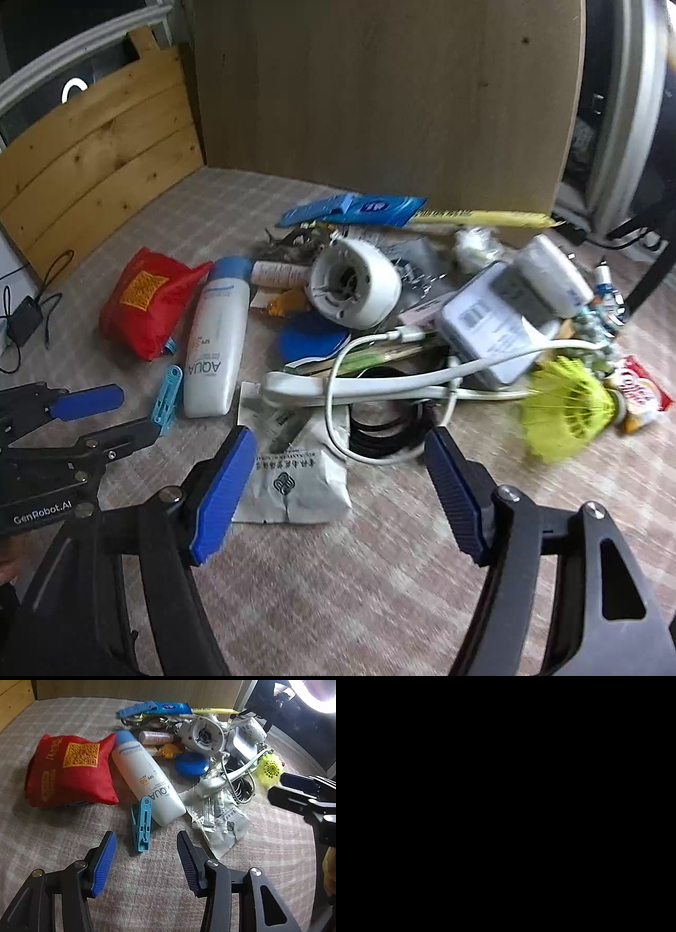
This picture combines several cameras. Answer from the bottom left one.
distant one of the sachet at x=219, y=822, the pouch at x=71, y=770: sachet
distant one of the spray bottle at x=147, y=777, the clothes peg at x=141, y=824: spray bottle
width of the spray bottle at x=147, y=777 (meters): 0.045
